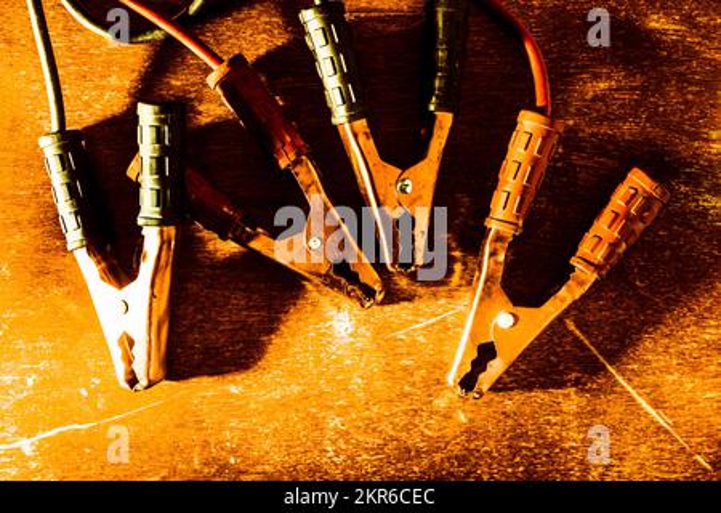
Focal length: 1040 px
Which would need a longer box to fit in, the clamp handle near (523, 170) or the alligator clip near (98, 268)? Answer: The alligator clip is physically larger.
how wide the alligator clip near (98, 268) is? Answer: Around 56 millimetres across.
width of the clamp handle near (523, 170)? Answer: Probably around 22 millimetres.
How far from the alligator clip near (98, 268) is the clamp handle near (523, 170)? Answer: approx 230 millimetres
